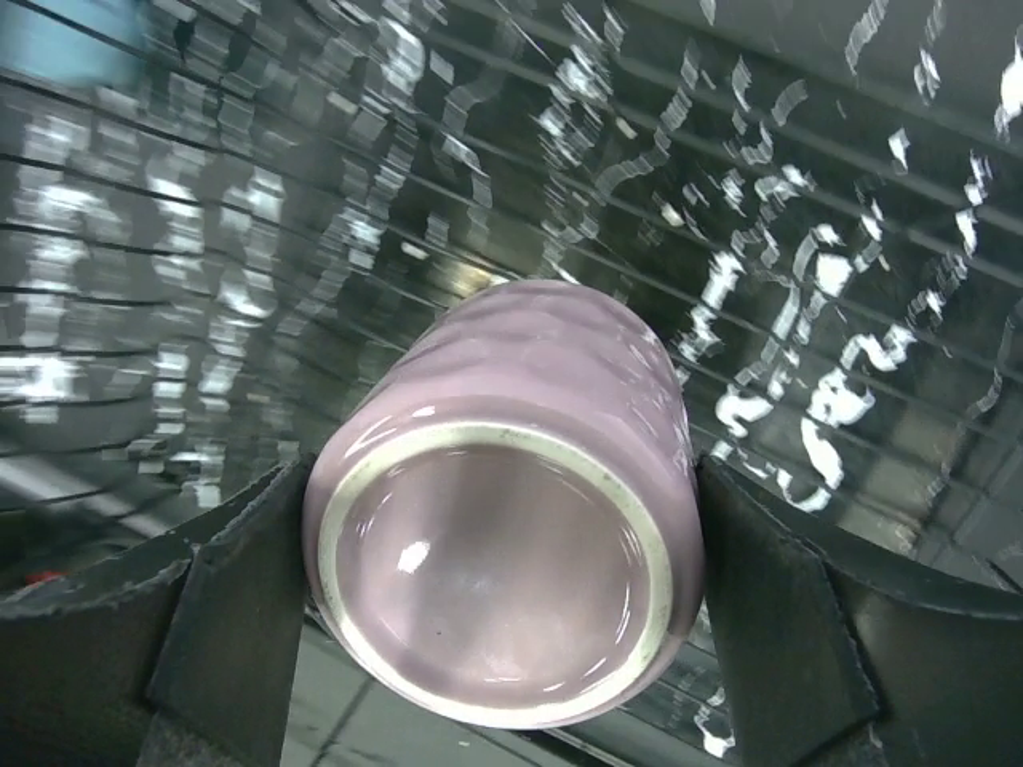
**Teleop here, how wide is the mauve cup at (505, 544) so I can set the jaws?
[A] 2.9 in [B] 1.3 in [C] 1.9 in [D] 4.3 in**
A

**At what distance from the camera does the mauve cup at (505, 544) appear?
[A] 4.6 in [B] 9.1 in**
A

